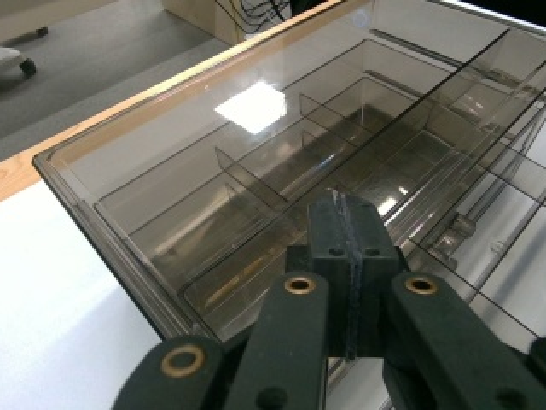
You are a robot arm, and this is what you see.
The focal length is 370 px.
**From the camera's point of view, is the point at (89, 277) more than 20 cm away?**
Yes.

**Give me the direct distance from the point at (69, 72) to the point at (57, 231). (in centimetres) No need to be exact.**
About 155 cm.

**Give me the range from the camera to the point at (69, 72). (in centimetres) No need to be exact.**
About 155 cm.

**What's the camera's distance to the point at (74, 260)? (in centimetres) No need to be exact.**
About 25 cm.

**which one is more distant the point at (38, 361) or the point at (57, 231)**
The point at (57, 231).

**What's the camera depth reading for the point at (514, 323)? (in centimetres) No need to be exact.**
About 19 cm.

**How far is it from the point at (468, 241) over to the point at (38, 361)? (in centimetres) No need to be exact.**
About 26 cm.

**Estimate the camera's range to the point at (468, 241). (in centimetres) No need to be exact.**
About 23 cm.

